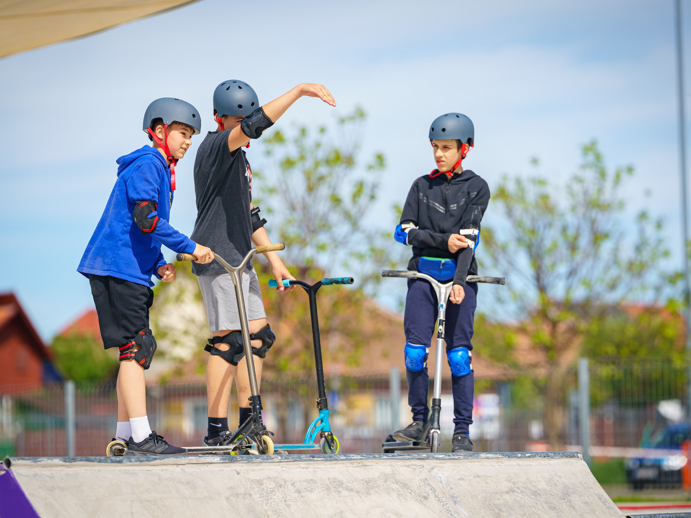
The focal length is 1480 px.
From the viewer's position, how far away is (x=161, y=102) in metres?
8.01

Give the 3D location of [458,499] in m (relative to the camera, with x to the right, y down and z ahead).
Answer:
(0.52, 1.12, 6.87)

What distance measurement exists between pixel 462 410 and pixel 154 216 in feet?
9.66

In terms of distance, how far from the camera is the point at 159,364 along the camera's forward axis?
235 feet

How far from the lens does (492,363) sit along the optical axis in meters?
39.1

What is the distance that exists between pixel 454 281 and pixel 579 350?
3900 cm

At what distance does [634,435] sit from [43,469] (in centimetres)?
2168

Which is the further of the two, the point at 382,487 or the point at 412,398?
the point at 412,398

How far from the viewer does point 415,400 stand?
31.9 ft

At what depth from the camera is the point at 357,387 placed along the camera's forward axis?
27.3 m

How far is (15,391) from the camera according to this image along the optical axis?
3096cm

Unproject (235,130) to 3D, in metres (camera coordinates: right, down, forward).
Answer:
(-0.62, -0.72, 8.37)

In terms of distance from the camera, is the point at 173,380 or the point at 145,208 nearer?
the point at 145,208

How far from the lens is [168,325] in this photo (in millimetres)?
36908

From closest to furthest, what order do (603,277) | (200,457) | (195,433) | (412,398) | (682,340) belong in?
1. (200,457)
2. (412,398)
3. (195,433)
4. (603,277)
5. (682,340)

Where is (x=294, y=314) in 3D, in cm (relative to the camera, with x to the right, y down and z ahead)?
(-119, 128, 3425)

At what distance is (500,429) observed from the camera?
26.7m

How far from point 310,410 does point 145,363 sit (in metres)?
20.5

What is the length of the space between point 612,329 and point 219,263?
45765mm

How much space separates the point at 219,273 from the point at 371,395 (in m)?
17.8

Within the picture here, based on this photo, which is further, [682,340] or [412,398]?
[682,340]

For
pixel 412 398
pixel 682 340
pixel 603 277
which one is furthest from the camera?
pixel 682 340

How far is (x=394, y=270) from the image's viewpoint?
9.41m
